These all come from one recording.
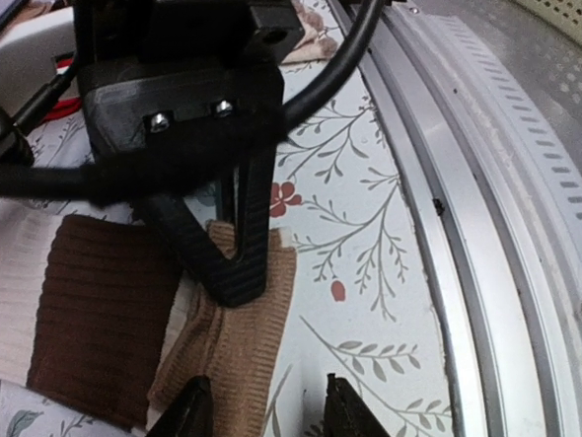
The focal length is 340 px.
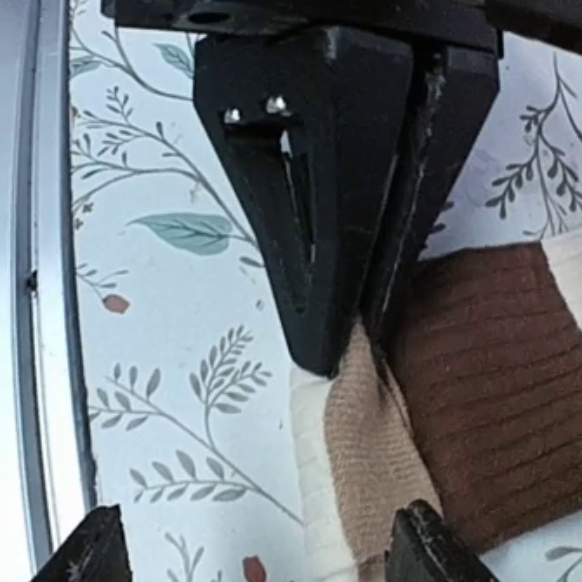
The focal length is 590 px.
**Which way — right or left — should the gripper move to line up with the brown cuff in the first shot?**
Left

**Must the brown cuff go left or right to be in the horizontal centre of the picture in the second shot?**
Left

